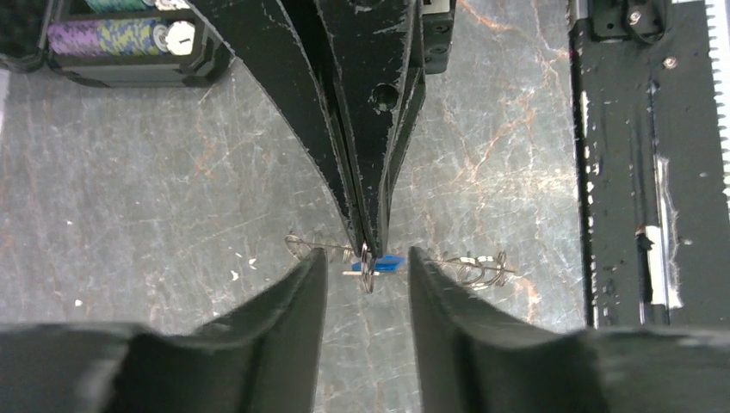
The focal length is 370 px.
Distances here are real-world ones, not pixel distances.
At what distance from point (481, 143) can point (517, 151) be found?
36mm

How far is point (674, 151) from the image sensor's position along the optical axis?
13.37 inches

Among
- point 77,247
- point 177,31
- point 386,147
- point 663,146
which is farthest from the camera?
point 77,247

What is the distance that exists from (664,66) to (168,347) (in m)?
0.457

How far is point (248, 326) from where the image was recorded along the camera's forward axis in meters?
0.075

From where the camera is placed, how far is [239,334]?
2.71 inches

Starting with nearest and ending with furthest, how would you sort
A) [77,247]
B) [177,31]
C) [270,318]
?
[270,318], [177,31], [77,247]

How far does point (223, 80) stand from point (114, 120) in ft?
0.497

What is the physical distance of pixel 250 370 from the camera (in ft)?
0.201

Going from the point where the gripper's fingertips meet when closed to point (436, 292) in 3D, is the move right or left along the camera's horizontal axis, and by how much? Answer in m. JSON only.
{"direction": "right", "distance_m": 0.019}

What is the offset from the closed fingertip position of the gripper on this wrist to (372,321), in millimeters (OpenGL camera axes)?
(3, -95, -222)

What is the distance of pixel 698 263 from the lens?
1.064 ft

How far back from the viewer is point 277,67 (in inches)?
3.82

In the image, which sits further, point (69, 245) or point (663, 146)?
point (69, 245)

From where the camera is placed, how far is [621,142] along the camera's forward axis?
0.351 meters

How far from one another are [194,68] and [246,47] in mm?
343

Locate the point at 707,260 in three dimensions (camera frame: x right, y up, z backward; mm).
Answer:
(295, -46, -323)

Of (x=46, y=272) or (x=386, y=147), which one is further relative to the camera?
(x=46, y=272)

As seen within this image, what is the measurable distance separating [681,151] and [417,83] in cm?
32.7

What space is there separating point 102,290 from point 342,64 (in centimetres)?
47.3

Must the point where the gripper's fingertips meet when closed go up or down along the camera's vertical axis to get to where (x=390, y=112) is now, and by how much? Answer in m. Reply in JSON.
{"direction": "up", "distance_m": 0.047}

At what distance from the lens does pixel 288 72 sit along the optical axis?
9.9 cm

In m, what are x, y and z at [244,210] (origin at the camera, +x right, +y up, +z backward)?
(-0.140, -0.003, -0.411)

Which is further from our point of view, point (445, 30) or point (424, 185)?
point (424, 185)

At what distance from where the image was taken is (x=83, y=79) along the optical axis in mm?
440

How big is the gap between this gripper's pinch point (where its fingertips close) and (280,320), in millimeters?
71

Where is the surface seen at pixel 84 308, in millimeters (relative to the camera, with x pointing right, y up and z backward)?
(-335, -118, -431)
